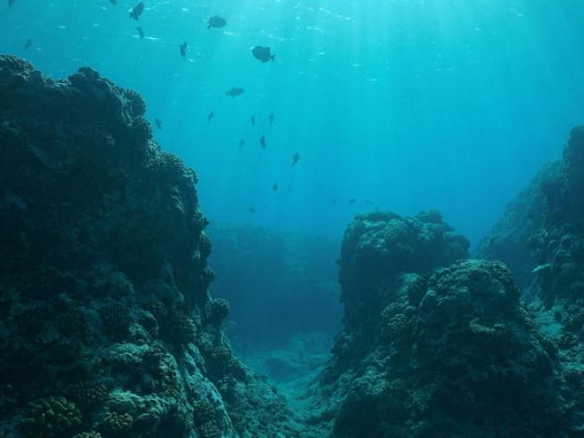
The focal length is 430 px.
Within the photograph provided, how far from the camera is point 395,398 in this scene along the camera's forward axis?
456 inches

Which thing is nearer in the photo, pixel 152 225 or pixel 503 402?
pixel 503 402

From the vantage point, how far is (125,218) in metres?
11.2

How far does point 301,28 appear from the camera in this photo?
4549cm

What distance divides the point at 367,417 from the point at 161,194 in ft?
28.5

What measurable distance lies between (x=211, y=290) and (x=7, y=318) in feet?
80.8

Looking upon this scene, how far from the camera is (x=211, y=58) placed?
177ft

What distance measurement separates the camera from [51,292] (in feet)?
29.1

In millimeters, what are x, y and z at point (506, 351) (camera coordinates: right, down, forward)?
(5152, 3187, 10157)

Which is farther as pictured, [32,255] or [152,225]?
[152,225]

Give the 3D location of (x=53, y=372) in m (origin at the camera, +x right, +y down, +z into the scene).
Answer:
(-4.28, 2.76, 7.73)

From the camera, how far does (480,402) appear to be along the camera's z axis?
390 inches

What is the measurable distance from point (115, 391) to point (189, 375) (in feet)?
10.7

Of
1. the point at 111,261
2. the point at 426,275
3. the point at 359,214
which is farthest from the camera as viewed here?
the point at 359,214

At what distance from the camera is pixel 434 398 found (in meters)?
10.7

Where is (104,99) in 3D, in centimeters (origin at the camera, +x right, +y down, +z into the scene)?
(-506, -323, 1163)

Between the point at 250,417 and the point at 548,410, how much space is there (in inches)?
345

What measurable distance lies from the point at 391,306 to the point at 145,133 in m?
9.98

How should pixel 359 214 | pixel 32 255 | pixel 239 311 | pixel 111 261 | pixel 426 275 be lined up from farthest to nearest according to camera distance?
pixel 239 311, pixel 359 214, pixel 426 275, pixel 111 261, pixel 32 255

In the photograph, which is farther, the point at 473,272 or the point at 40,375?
the point at 473,272

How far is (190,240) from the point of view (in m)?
13.8

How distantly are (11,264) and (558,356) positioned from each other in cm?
1330

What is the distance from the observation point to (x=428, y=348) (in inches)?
449
